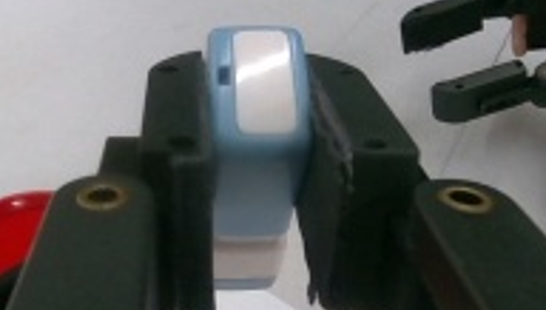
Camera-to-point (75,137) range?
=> Measured from the camera, point (75,137) is 28.7 centimetres away.
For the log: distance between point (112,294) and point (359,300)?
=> Between point (112,294) and point (359,300), the distance is 4.4 centimetres.
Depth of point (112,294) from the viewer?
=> From the lens, point (112,294) is about 6.0 centimetres away.
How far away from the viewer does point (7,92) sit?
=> Relative to the camera, point (7,92) sits at a depth of 29.9 centimetres.
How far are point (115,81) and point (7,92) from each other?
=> The direct distance between point (115,81) and point (7,92) works out to 5.6 centimetres.
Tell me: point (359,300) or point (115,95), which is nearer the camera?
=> Between point (359,300) and point (115,95), the one more in the foreground is point (359,300).
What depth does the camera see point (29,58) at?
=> Point (29,58) lies at roughly 32.3 centimetres from the camera.
